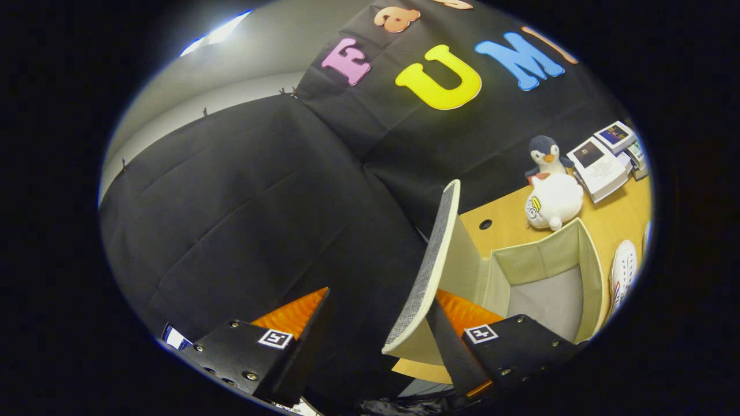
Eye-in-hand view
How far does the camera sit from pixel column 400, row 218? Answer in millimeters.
1017

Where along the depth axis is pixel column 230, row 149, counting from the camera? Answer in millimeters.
561

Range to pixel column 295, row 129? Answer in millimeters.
789

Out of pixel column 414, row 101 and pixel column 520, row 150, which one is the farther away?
pixel column 414, row 101

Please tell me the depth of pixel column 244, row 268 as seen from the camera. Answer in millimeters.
491

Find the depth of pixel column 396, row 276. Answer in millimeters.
888

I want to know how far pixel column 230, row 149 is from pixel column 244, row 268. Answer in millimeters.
537

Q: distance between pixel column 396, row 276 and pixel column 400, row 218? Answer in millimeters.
351

